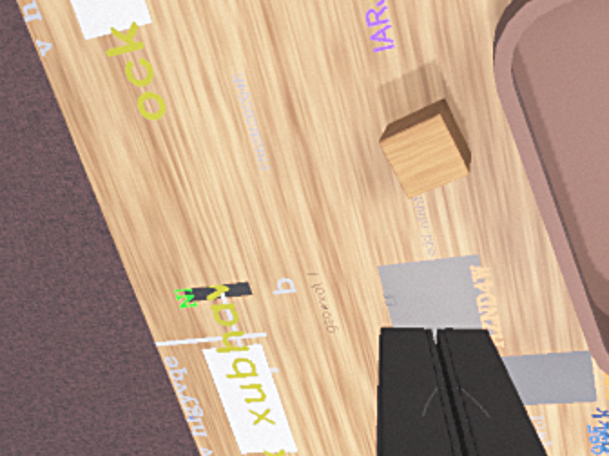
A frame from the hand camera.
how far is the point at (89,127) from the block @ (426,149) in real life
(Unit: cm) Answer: 15.2 cm
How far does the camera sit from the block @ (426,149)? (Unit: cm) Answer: 21.9 cm
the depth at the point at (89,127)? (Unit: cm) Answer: 28.1 cm
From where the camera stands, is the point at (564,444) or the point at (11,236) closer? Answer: The point at (564,444)
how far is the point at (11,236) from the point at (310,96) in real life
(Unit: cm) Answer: 119.3 cm
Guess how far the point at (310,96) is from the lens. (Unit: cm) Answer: 24.8 cm
